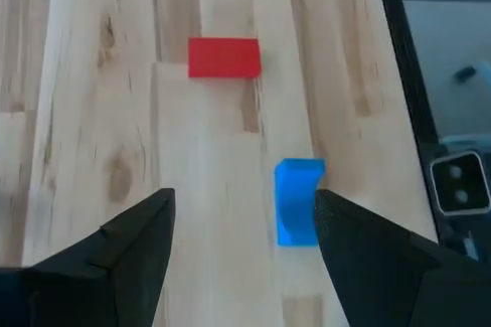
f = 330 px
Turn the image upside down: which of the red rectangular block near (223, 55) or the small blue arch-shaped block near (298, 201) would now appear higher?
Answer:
the small blue arch-shaped block
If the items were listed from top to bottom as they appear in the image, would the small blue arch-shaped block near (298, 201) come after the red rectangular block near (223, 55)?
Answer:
yes
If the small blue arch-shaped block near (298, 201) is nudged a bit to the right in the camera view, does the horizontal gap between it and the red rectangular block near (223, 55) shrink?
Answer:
no
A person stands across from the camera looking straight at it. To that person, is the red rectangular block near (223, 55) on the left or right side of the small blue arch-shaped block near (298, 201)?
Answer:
right
